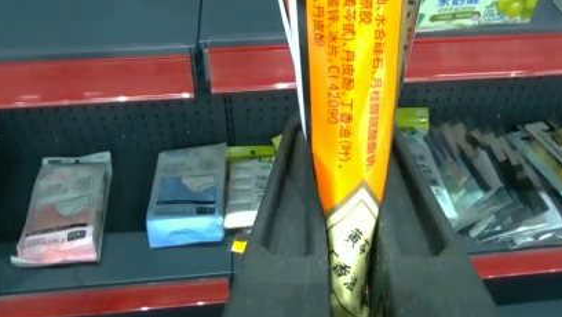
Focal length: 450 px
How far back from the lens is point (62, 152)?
Around 89.8 cm
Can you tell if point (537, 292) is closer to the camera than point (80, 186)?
No
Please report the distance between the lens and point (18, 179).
Around 85.2 cm
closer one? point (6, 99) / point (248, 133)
Point (6, 99)
